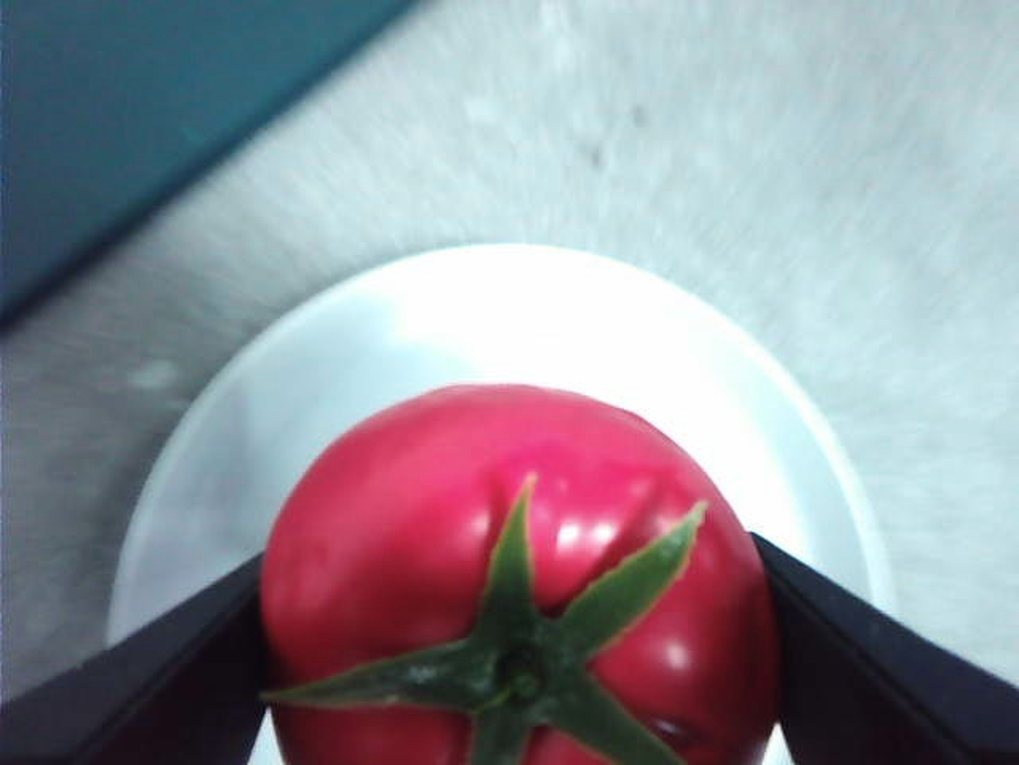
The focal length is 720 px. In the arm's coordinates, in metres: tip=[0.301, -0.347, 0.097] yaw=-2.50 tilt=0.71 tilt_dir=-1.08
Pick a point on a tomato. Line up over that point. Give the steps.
Tomato: at (519, 558)
Where the gripper would land: (527, 557)
Offset right in the picture ≈ -0.005 m
Offset up in the picture ≈ -0.003 m
Picture right, in the arm's axes = (cos(yaw), sin(yaw)) = (cos(-2.50), sin(-2.50)) = (-0.801, -0.598)
Picture up, in the arm's axes = (-sin(yaw), cos(yaw)) = (0.598, -0.801)
Move = offset right × picture right + offset up × picture up = -0.005 × (-0.801, -0.598) + (-0.003) × (0.598, -0.801) = (0.002, 0.005) m
Goal = tip + move = (0.301, -0.347) + (0.002, 0.005) = (0.303, -0.342) m
Length of the move = √(0.002² + 0.005²) = 0.005 m
Lined up to begin with (within 0.02 m)? 0.005 < 0.02, so yes
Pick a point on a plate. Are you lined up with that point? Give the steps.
Plate: at (317, 381)
Where the gripper would land: (527, 557)
Offset right in the picture ≈ -0.049 m
Offset up in the picture ≈ 0.054 m
Picture right, in the arm's axes = (cos(yaw), sin(yaw)) = (cos(-2.50), sin(-2.50)) = (-0.801, -0.598)
Picture up, in the arm's axes = (-sin(yaw), cos(yaw)) = (0.598, -0.801)
Move = offset right × picture right + offset up × picture up = -0.049 × (-0.801, -0.598) + 0.054 × (0.598, -0.801) = (0.072, -0.014) m
Goal = tip + move = (0.301, -0.347) + (0.072, -0.014) = (0.373, -0.361) m
Length of the move = √(0.072² + (-0.014)²) = 0.073 m
Lined up (within 0.02 m)? 0.073 ≥ 0.02, so no
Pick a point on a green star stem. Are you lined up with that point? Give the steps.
Green star stem: at (519, 660)
Where the gripper would land: (527, 557)
Offset right in the picture ≈ -0.005 m
Offset up in the picture ≈ -0.016 m
Picture right, in the arm's axes = (cos(yaw), sin(yaw)) = (cos(-2.50), sin(-2.50)) = (-0.801, -0.598)
Picture up, in the arm's axes = (-sin(yaw), cos(yaw)) = (0.598, -0.801)
Move = offset right × picture right + offset up × picture up = -0.005 × (-0.801, -0.598) + (-0.016) × (0.598, -0.801) = (-0.006, 0.016) m
Goal = tip + move = (0.301, -0.347) + (-0.006, 0.016) = (0.295, -0.331) m
Length of the move = √((-0.006)² + 0.016²) = 0.017 m
Lined up (within 0.02 m)? 0.017 < 0.02, so yes
